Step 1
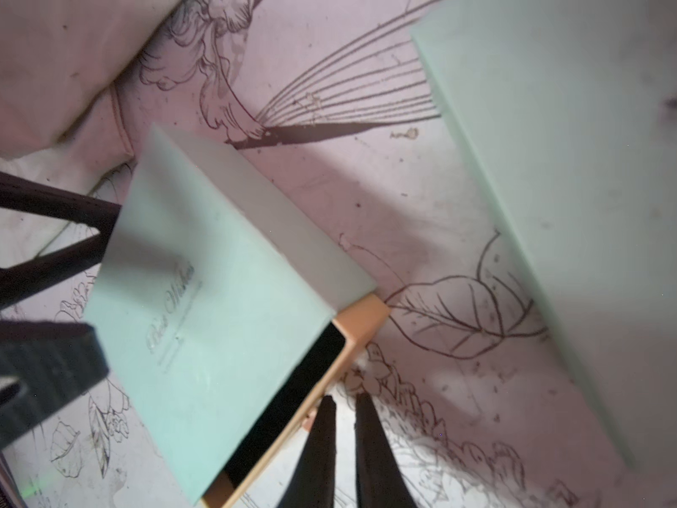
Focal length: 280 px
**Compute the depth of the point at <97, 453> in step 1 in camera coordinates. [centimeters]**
20.3 cm

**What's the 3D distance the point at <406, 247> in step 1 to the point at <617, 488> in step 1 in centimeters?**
8.6 cm

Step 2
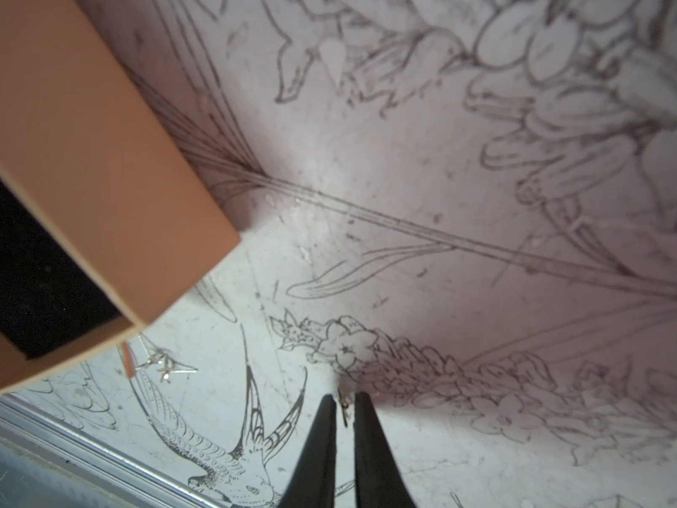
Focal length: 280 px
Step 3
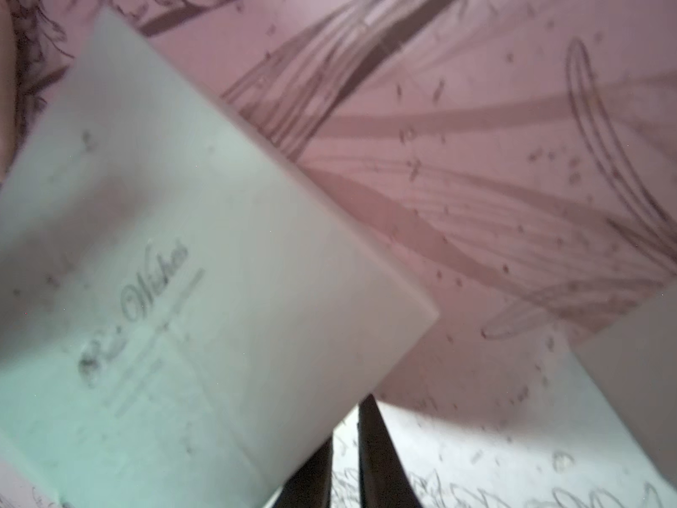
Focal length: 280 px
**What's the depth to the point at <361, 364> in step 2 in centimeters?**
9.2 cm

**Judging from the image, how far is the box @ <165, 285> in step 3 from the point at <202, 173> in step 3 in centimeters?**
2.5 cm

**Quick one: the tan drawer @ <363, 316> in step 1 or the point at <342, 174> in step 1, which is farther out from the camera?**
the point at <342, 174> in step 1

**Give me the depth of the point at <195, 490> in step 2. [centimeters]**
19.0 cm

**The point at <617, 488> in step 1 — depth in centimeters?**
7.9 cm

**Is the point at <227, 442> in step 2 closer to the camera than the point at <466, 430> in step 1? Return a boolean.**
false

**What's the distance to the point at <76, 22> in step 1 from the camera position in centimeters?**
16.0 cm

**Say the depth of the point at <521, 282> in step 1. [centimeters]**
8.6 cm

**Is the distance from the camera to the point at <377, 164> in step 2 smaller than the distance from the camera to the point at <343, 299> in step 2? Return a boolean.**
true

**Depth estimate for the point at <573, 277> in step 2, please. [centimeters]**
6.1 cm

